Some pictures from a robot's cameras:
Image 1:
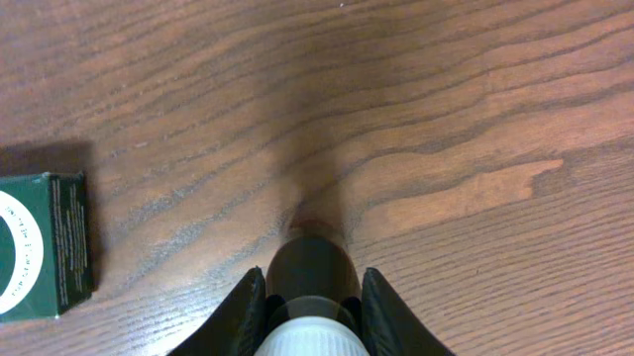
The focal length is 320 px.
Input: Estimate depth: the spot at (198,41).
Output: 16.3 centimetres
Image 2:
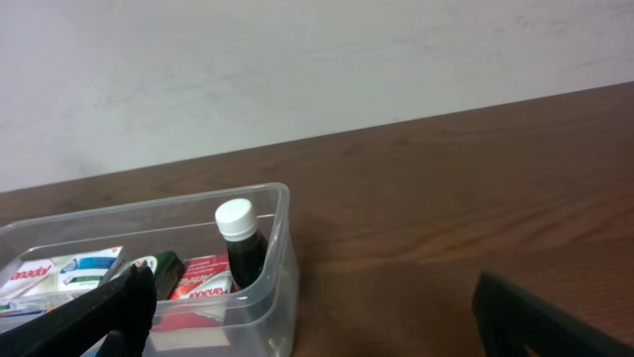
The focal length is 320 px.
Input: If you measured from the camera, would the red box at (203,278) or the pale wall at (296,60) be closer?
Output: the red box
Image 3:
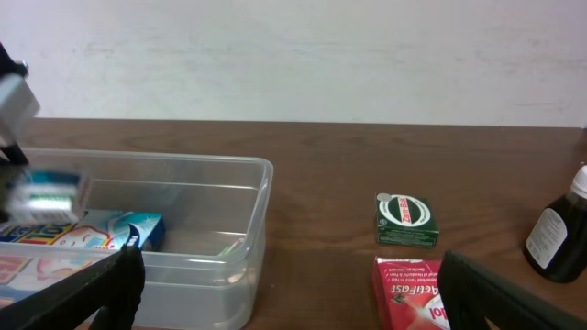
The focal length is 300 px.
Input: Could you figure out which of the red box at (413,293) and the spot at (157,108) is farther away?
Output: the spot at (157,108)
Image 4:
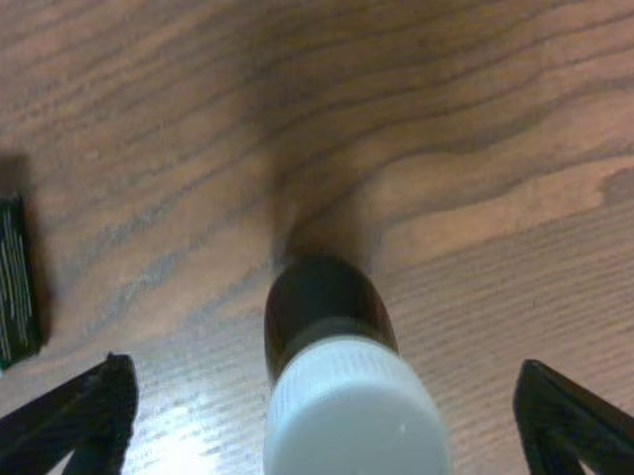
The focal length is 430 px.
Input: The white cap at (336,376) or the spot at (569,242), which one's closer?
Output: the white cap at (336,376)
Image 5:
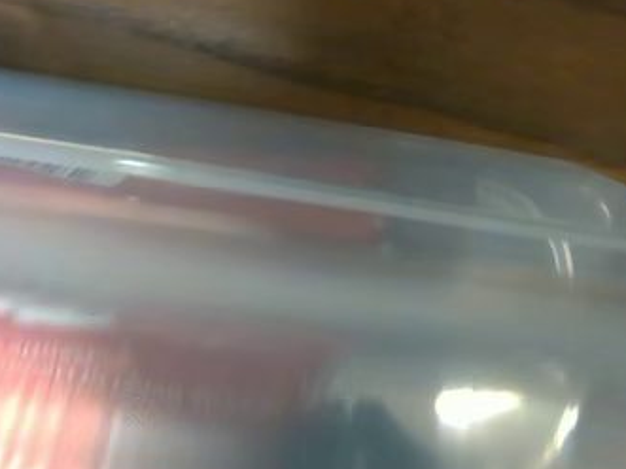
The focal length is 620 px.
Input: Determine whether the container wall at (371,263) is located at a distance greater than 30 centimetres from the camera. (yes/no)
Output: no
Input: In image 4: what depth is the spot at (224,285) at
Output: 17.3 centimetres
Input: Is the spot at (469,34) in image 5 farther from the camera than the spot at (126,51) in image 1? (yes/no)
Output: no
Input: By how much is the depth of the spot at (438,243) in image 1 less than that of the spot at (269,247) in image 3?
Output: 15.1 centimetres
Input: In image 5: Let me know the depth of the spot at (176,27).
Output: 10.5 centimetres
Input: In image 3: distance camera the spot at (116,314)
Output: 8.3 centimetres
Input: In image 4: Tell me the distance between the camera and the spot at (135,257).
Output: 17.1 centimetres
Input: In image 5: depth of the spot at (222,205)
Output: 11.4 centimetres
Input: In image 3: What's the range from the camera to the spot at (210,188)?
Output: 31.0 centimetres
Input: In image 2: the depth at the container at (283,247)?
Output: 23.3 centimetres
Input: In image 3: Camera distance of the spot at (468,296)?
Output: 8.0 centimetres
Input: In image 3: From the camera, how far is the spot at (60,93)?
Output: 60.2 centimetres
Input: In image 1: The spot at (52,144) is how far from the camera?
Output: 15.9 centimetres
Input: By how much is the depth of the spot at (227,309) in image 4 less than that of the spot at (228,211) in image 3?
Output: 14.9 centimetres
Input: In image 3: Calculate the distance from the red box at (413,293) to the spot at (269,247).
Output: 15.1 centimetres
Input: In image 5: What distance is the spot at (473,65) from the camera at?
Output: 10.5 centimetres
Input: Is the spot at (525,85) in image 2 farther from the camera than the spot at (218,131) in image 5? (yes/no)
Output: yes
